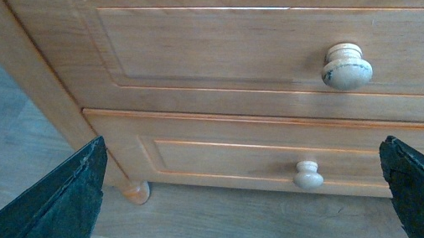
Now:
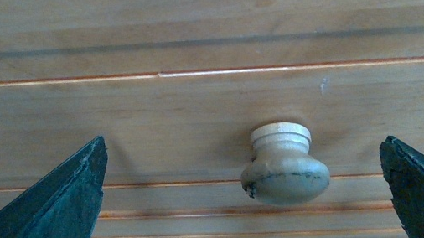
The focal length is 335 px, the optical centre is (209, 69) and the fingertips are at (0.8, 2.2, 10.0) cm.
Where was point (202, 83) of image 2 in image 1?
[310, 14]
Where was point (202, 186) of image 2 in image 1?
[284, 94]
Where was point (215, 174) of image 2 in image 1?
[296, 83]
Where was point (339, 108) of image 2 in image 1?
[380, 37]
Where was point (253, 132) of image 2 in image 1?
[329, 49]
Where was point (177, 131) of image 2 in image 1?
[286, 46]
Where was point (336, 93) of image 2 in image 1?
[380, 26]
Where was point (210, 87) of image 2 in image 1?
[314, 17]
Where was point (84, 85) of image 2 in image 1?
[249, 11]
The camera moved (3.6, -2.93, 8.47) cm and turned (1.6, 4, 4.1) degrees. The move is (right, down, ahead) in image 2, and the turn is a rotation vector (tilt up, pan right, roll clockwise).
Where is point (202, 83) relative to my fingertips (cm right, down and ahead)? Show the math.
In image 1: (310, 14)
Lens distortion: small
Without the rotation = (310, 14) rotated by (-1.6, -4, -4.1) degrees = (281, 18)
Shift in x = 281 - 202 = 79 px
Pixels from centre = 281 - 209 = 72 px
Depth = (focal length × move right - pixels from centre × move ahead) / shift = (335 × 3.6 - 72 × 8.47) / 79 = (1206 - 609.84) / 79 = 596.16 / 79 = 7.5 cm
Right of the camera = (x - centre x) × depth / focal length = (202 - 209) × 7.5 / 335 = -0.2 cm
Down from the camera = (y - centre y) × depth / focal length = (83 - 69) × 7.5 / 335 = 0.3 cm
Offset = (right, down, depth) - fingertips = (-0.2, 0.3, 7.5) - (0.8, 2.2, 10.0) = (-1.0, -1.9, -2.5) cm
Would the fingertips close on that exact spot? no
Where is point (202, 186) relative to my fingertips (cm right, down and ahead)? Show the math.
In image 1: (284, 94)
Lens distortion: small
Without the rotation = (284, 94) rotated by (-1.6, -4, -4.1) degrees = (262, 98)
Shift in y = 98 - 186 = -88 px
Pixels from centre = 98 - 69 = 29 px
Depth = (focal length × move down - pixels from centre × move ahead) / shift = (335 × (-2.93) - 29 × 8.47) / (-88) = (-981.55 - 245.63) / (-88) = -1227.18 / (-88) = 13.9 cm
Right of the camera = (x - centre x) × depth / focal length = (202 - 209) × 13.9 / 335 = -0.3 cm
Down from the camera = (y - centre y) × depth / focal length = (186 - 69) × 13.9 / 335 = 4.9 cm
Offset = (right, down, depth) - fingertips = (-0.3, 4.9, 13.9) - (0.8, 2.2, 10.0) = (-1.1, 2.7, 3.9) cm
Would the fingertips close on that exact spot? no
